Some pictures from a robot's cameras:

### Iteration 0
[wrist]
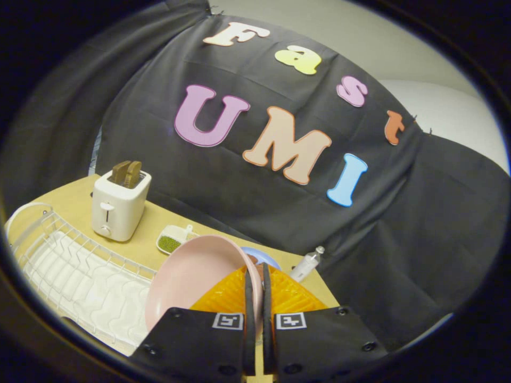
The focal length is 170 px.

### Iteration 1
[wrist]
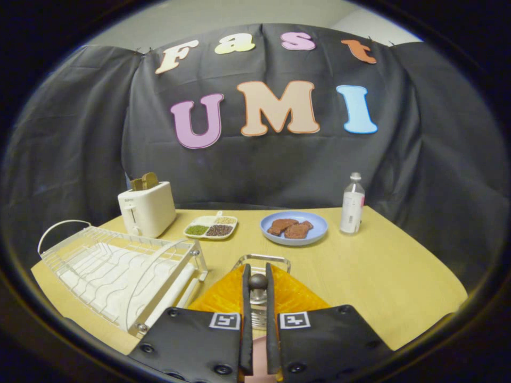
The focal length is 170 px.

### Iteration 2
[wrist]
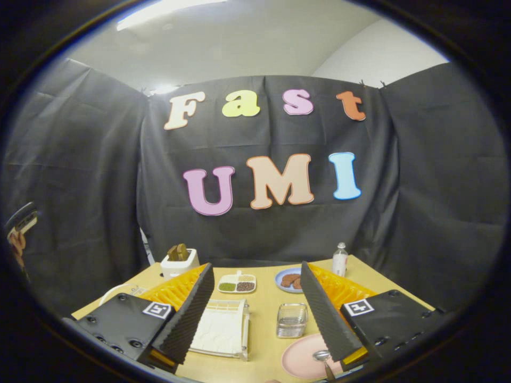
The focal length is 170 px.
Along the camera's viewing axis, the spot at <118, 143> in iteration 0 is 653 mm out.
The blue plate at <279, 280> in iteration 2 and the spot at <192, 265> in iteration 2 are 374 mm apart.
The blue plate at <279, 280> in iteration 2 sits 660 mm from the camera.
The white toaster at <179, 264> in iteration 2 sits 557 mm from the camera.
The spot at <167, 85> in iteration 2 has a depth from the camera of 1211 mm.
